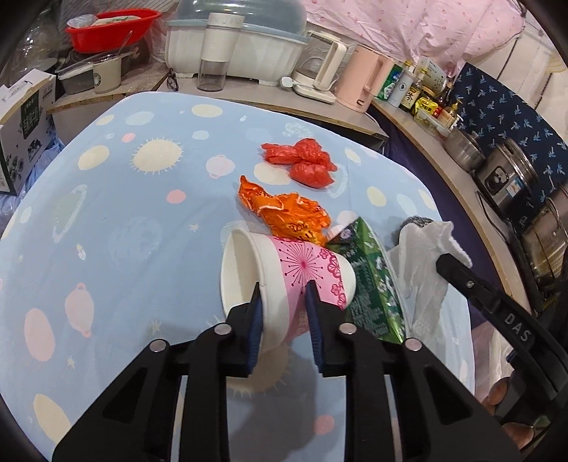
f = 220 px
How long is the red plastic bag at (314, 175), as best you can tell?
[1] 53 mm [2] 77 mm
1
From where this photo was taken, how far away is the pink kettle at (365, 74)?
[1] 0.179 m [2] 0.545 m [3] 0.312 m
2
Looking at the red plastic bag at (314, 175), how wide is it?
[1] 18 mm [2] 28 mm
2
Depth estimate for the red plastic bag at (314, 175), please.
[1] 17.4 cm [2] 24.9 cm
2
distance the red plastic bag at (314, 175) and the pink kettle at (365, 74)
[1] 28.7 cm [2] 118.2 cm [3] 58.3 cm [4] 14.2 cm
3
